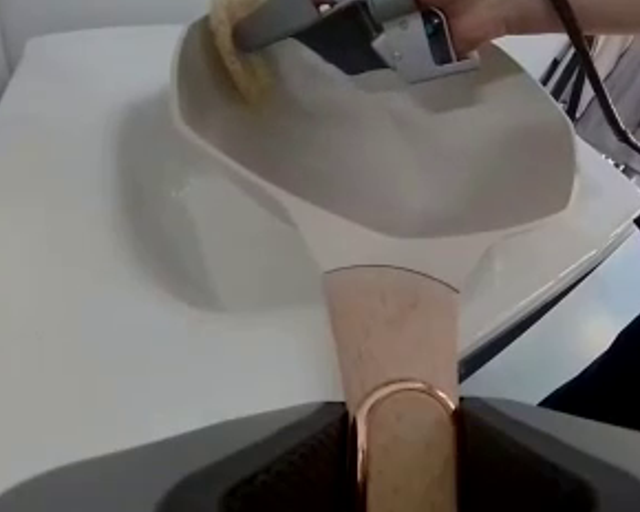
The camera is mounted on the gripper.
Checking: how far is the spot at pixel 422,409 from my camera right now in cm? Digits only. 9.4
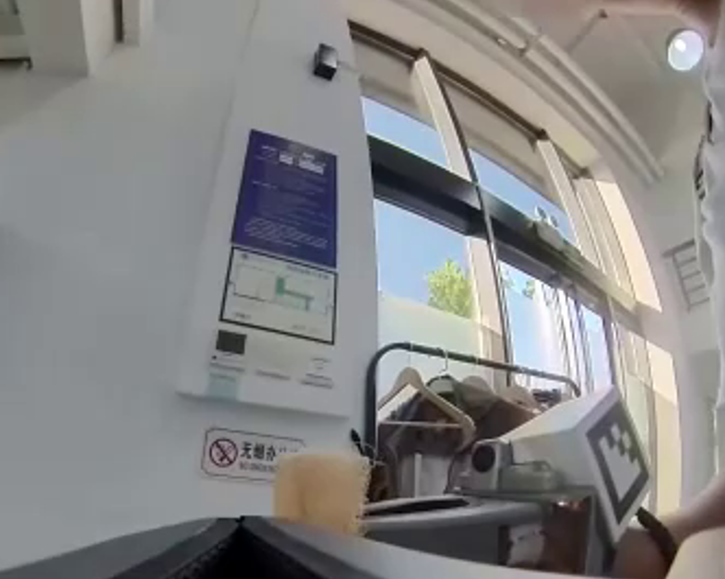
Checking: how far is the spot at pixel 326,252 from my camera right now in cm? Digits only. 96.5
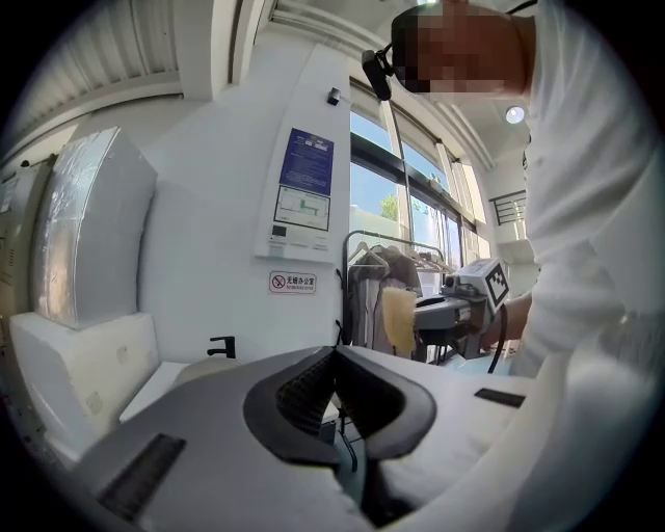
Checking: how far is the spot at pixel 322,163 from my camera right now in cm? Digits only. 88.0
